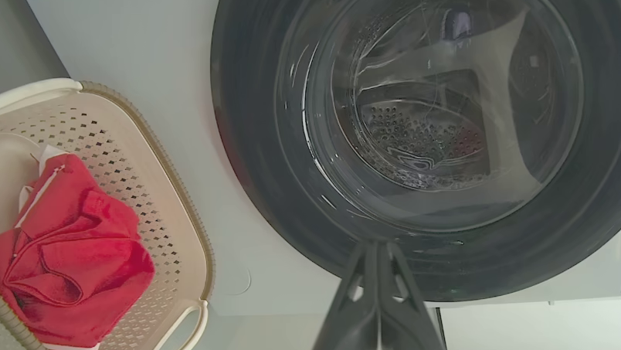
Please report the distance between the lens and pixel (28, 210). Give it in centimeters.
31.5 cm
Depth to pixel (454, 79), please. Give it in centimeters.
37.0 cm
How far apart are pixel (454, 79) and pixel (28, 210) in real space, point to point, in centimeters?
38.1 cm
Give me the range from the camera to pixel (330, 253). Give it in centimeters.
41.9 cm
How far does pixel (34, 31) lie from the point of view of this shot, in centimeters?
43.3 cm
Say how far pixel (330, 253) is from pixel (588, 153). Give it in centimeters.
28.2 cm
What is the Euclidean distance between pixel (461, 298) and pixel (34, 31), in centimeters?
54.3 cm
